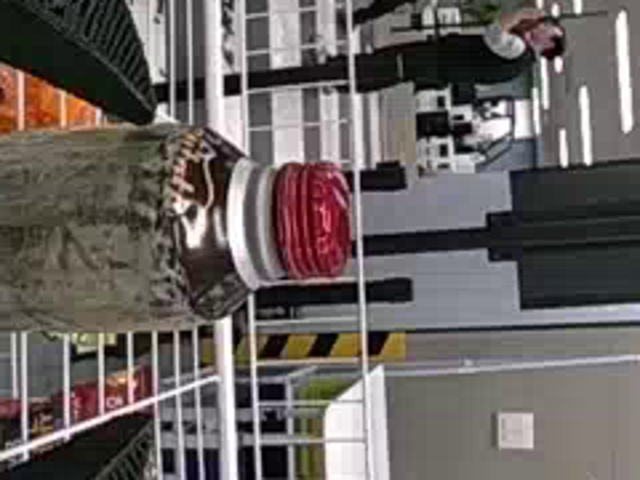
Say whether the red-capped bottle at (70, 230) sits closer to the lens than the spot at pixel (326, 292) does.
yes
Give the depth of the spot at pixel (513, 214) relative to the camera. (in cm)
124.0 cm
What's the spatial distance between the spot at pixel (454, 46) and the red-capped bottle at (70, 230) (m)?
3.933 m
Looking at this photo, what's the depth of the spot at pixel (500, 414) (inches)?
75.0 in
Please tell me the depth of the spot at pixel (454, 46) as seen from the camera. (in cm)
376.7 cm
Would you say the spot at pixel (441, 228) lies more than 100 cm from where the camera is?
yes
